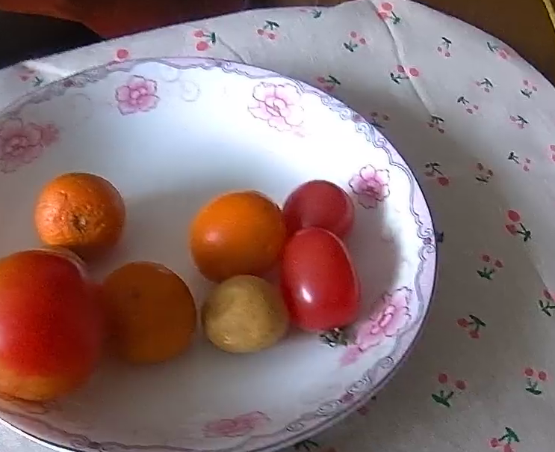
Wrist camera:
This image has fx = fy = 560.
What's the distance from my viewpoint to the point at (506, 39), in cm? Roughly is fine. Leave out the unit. 38
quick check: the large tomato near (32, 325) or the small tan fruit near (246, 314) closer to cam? large tomato
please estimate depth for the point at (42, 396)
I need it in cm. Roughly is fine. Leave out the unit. 14
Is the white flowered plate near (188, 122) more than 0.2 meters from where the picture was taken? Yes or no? yes
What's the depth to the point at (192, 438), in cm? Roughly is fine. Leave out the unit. 14
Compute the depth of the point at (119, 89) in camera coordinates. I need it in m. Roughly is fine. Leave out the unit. 0.24
